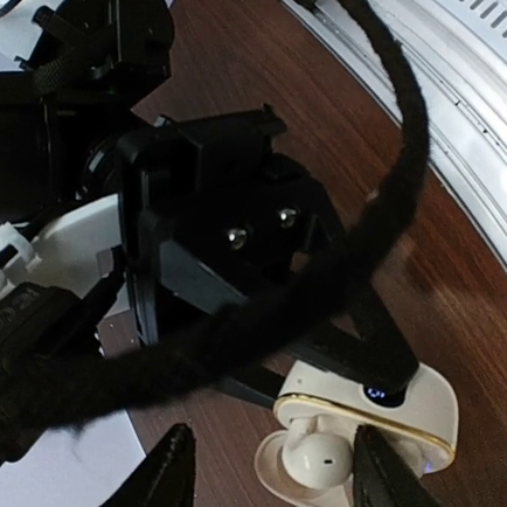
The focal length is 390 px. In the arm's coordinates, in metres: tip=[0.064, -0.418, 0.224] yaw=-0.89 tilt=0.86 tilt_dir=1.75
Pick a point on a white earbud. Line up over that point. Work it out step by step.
White earbud: pixel (320, 457)
Going straight down, the gripper lands at: (292, 434)
Error right in the picture ≈ 0.010 m
Error up in the picture ≈ -0.004 m
Picture right, in the arm's axes = (cos(yaw), sin(yaw)) = (cos(-0.89), sin(-0.89)) = (0.629, -0.777)
Picture up, in the arm's axes = (-sin(yaw), cos(yaw)) = (0.777, 0.629)
Move = error right · picture right + error up · picture up = 0.010 · (0.629, -0.777) + (-0.004) · (0.777, 0.629) = (0.003, -0.010) m
New position = tip + move = (0.064, -0.418) + (0.003, -0.010) = (0.067, -0.428) m
Length of the move = √(0.003² + (-0.010)²) = 0.010 m
Lined up before the move (within 0.02 m)? 0.010 < 0.02, so yes
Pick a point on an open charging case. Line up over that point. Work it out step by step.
Open charging case: pixel (411, 410)
Going straight down, the gripper lands at: (292, 434)
Error right in the picture ≈ 0.024 m
Error up in the picture ≈ 0.008 m
Picture right, in the arm's axes = (cos(yaw), sin(yaw)) = (cos(-0.89), sin(-0.89)) = (0.629, -0.777)
Picture up, in the arm's axes = (-sin(yaw), cos(yaw)) = (0.777, 0.629)
Move = error right · picture right + error up · picture up = 0.024 · (0.629, -0.777) + 0.008 · (0.777, 0.629) = (0.021, -0.014) m
New position = tip + move = (0.064, -0.418) + (0.021, -0.014) = (0.085, -0.432) m
Length of the move = √(0.021² + (-0.014)²) = 0.025 m
Lined up before the move (within 0.02 m)? 0.025 ≥ 0.02, so no
